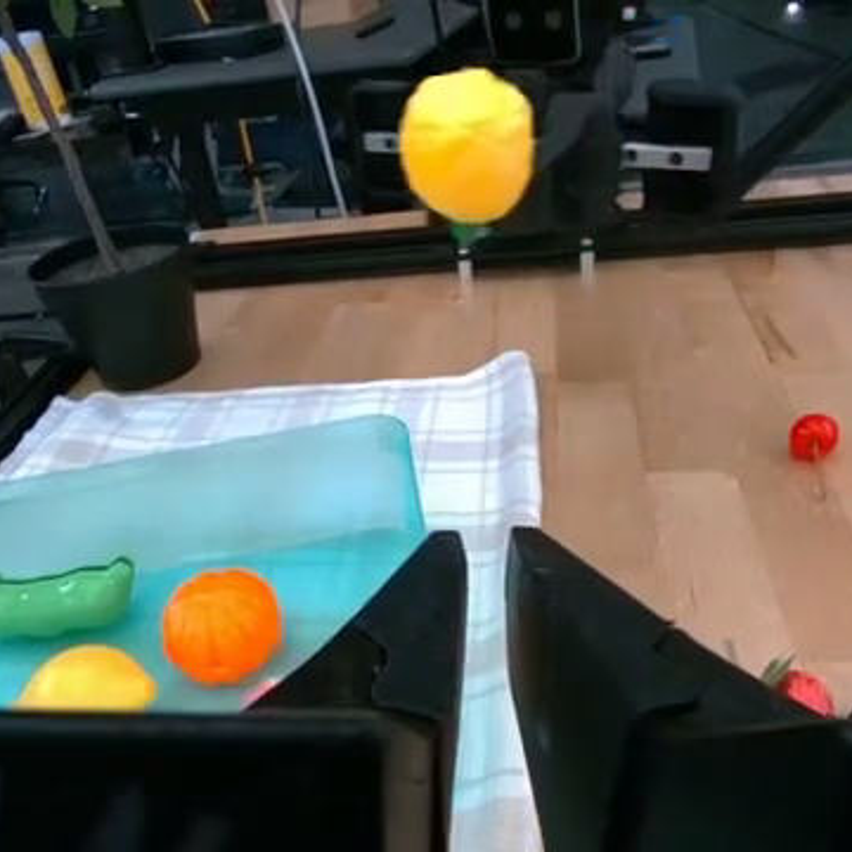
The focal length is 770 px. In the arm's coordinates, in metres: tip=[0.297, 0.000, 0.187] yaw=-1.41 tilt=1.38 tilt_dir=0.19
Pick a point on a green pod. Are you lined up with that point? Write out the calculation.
Green pod: pixel (39, 607)
Spot straight below the gripper: below the picture
Gap right in the picture ≈ -0.210 m
Gap up in the picture ≈ 0.182 m
Picture right, in the arm's axes = (cos(yaw), sin(yaw)) = (cos(-1.41), sin(-1.41)) = (0.160, -0.987)
Picture up, in the arm's axes = (-sin(yaw), cos(yaw)) = (0.987, 0.160)
Move = gap right × picture right + gap up × picture up = -0.210 × (0.160, -0.987) + 0.182 × (0.987, 0.160) = (0.146, 0.236) m
Goal = tip + move = (0.297, 0.000) + (0.146, 0.236) = (0.443, 0.236) m
Length of the move = √(0.146² + 0.236²) = 0.278 m
Lined up (within 0.02 m)? 0.278 ≥ 0.02, so no
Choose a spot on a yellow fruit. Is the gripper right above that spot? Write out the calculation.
Yellow fruit: pixel (465, 126)
Spot straight below the gripper: below the picture
Gap right in the picture ≈ 0.009 m
Gap up in the picture ≈ 0.184 m
Picture right, in the arm's axes = (cos(yaw), sin(yaw)) = (cos(-1.41), sin(-1.41)) = (0.160, -0.987)
Picture up, in the arm's axes = (-sin(yaw), cos(yaw)) = (0.987, 0.160)
Move = gap right × picture right + gap up × picture up = 0.009 × (0.160, -0.987) + 0.184 × (0.987, 0.160) = (0.183, 0.021) m
Goal = tip + move = (0.297, 0.000) + (0.183, 0.021) = (0.480, 0.021) m
Length of the move = √(0.183² + 0.021²) = 0.184 m
Lined up (within 0.02 m)? 0.184 ≥ 0.02, so no
